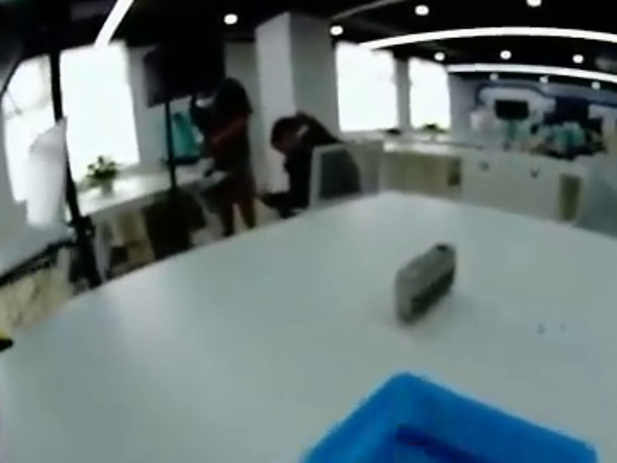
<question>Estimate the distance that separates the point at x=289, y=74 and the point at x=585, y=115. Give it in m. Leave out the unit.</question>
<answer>4.045</answer>
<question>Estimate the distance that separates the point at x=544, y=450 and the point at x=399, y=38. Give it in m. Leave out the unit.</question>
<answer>5.468</answer>
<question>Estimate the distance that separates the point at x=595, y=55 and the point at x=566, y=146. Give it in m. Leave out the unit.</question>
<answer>1.613</answer>
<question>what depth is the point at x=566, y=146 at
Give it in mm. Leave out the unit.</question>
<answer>3956</answer>
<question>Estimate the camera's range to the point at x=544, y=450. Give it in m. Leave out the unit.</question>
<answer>0.170</answer>
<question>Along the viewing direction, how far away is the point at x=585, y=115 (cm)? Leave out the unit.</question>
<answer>386.4</answer>
